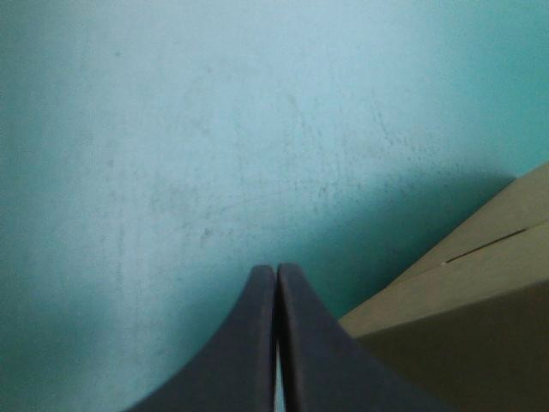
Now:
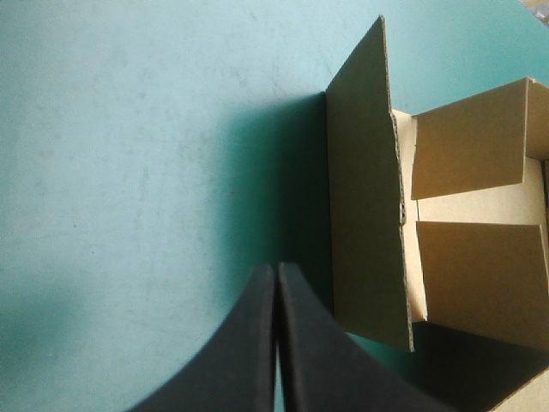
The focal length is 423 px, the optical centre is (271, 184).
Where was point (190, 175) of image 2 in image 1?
[165, 222]
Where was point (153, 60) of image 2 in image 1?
[119, 125]
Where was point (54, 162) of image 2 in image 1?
[40, 235]
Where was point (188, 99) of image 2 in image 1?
[156, 153]
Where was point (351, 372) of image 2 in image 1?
on the gripper
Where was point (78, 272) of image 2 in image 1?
[71, 326]
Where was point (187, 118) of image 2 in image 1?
[157, 170]
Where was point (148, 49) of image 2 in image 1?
[114, 116]
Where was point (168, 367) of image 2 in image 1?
hidden
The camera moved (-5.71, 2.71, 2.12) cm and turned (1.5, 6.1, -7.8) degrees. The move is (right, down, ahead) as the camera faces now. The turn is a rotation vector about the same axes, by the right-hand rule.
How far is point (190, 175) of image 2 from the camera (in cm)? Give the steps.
Match in image 1: (165, 222)
Lens distortion: small
Without the rotation = (165, 222) rotated by (-1.5, -6.1, 7.8) degrees = (110, 216)
Disparity in x = 110 − 190 = -80 px
Pixels from centre = 110 − 271 = -161 px
Depth = (focal length × move right − pixels from centre × move ahead) / disparity = (423 × (-5.71) − (-161) × 2.12) / (-80) = (-2415.33 − (-341.32)) / (-80) = -2074.01 / (-80) = 25.9 cm
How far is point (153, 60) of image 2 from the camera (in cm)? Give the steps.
Match in image 1: (119, 125)
Lens distortion: small
Without the rotation = (119, 125) rotated by (-1.5, -6.1, 7.8) degrees = (76, 110)
Disparity in x = 76 − 153 = -77 px
Pixels from centre = 76 − 271 = -195 px
Depth = (focal length × move right − pixels from centre × move ahead) / disparity = (423 × (-5.71) − (-195) × 2.12) / (-77) = (-2415.33 − (-413.4)) / (-77) = -2001.93 / (-77) = 26.0 cm
